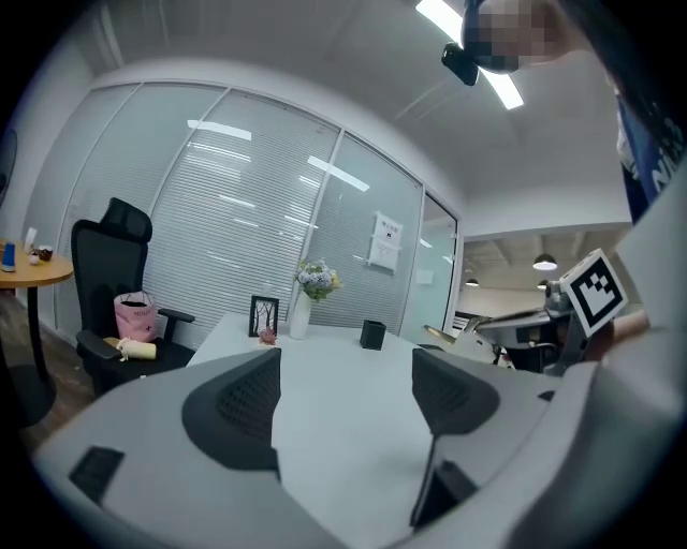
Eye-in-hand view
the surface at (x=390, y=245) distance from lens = 143.9 cm
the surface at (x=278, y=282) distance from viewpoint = 100.9 cm
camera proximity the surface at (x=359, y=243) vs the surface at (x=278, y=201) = the surface at (x=278, y=201)
